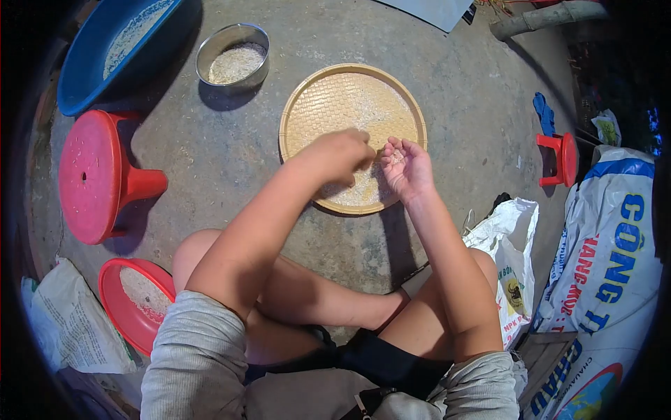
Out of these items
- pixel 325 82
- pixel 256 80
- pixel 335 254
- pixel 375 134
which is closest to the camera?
pixel 256 80

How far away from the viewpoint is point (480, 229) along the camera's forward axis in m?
0.48

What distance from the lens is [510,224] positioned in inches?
18.64

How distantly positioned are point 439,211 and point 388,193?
4.90 inches

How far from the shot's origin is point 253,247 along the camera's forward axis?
0.724 feet

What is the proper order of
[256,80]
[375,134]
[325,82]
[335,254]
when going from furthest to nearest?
[335,254] > [375,134] > [325,82] > [256,80]

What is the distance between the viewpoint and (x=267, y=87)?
0.32 meters

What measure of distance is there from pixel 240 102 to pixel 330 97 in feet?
0.52

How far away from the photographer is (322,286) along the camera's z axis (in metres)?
0.35

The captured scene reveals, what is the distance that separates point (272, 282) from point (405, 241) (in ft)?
0.95

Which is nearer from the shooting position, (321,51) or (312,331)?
(321,51)

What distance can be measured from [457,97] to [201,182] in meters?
0.57

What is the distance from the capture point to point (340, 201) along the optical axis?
0.38 meters

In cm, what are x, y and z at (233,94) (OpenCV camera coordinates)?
(-18.7, -20.1, 30.5)

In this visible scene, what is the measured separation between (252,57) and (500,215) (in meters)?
0.68

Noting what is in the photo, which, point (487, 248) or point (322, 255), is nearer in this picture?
point (322, 255)

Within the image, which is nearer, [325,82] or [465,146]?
[325,82]

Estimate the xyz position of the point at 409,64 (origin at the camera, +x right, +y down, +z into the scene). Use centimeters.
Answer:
(14.7, -30.7, 36.6)

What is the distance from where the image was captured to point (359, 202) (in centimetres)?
39.0

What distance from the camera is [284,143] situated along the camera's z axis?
0.33m

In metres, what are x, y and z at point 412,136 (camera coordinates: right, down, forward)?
(0.142, -0.143, 0.391)

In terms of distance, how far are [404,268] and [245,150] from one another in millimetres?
409

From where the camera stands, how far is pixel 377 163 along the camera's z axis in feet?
1.26
